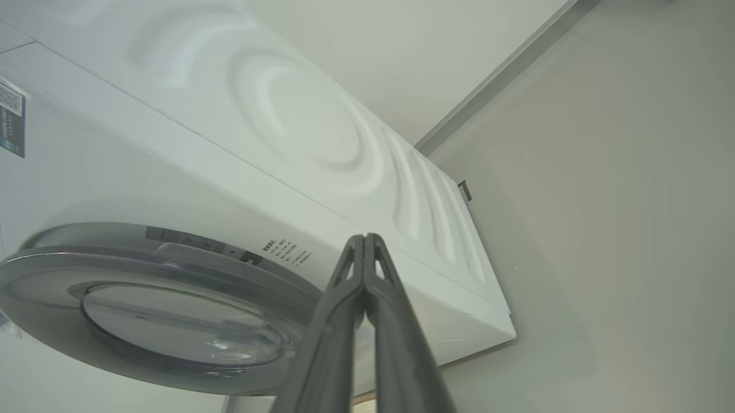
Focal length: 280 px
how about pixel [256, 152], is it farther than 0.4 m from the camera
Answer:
No.
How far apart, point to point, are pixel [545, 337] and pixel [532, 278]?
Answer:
0.11 m.
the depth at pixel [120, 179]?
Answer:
0.25 m.
